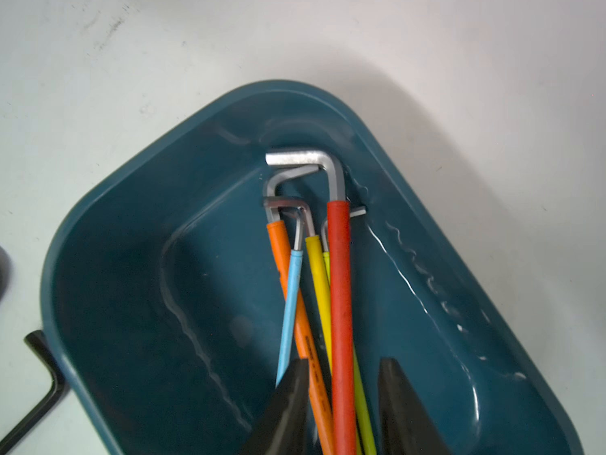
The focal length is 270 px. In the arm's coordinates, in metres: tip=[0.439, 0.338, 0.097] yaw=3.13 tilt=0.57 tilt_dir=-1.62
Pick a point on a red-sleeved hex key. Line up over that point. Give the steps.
Red-sleeved hex key: at (341, 292)
Going straight down, the gripper lands at: (336, 327)
Offset right in the image: about 0.003 m
Offset up in the image: about 0.017 m
Image right, in the arm's axes = (cos(yaw), sin(yaw)) = (cos(3.13), sin(3.13)) = (-1.000, 0.012)
Image up, in the arm's axes = (-sin(yaw), cos(yaw)) = (-0.012, -1.000)
Move = offset right * image right + offset up * image up = 0.003 * (-1.000, 0.012) + 0.017 * (-0.012, -1.000) = (-0.003, -0.017) m
Target = tip + move = (0.439, 0.338) + (-0.003, -0.017) = (0.436, 0.321) m
Distance to move = sqrt((-0.003)^2 + (-0.017)^2) = 0.017 m
Lined up before the move (within 0.02 m)? 0.017 < 0.02, so yes
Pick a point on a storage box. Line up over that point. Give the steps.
Storage box: at (115, 272)
Going straight down, the gripper lands at: (336, 327)
Offset right in the image: about -0.118 m
Offset up in the image: about 0.028 m
Image right, in the arm's axes = (cos(yaw), sin(yaw)) = (cos(3.13), sin(3.13)) = (-1.000, 0.012)
Image up, in the arm's axes = (-sin(yaw), cos(yaw)) = (-0.012, -1.000)
Move = offset right * image right + offset up * image up = -0.118 * (-1.000, 0.012) + 0.028 * (-0.012, -1.000) = (0.118, -0.029) m
Target = tip + move = (0.439, 0.338) + (0.118, -0.029) = (0.557, 0.309) m
Distance to move = sqrt(0.118^2 + (-0.029)^2) = 0.122 m
Lined up before the move (within 0.02 m)? 0.122 >= 0.02, so no
